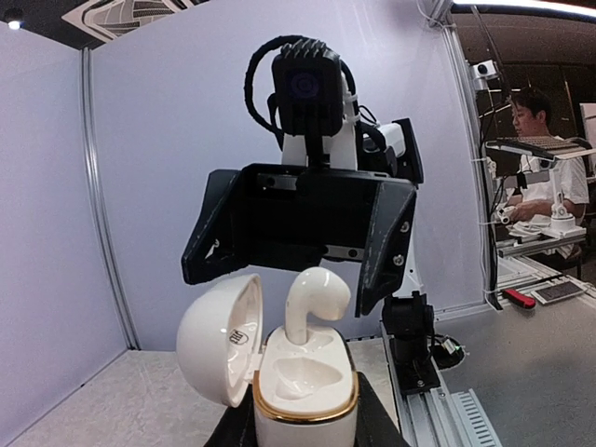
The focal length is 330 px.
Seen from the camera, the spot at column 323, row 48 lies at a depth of 15.5 cm.
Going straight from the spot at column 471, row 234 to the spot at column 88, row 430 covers 94.1 cm.
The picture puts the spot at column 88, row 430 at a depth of 44.6 cm.
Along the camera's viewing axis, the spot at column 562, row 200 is 104.7 cm out.
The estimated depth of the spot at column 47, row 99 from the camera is 66.4 cm.
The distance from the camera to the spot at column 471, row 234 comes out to 72.7 cm.
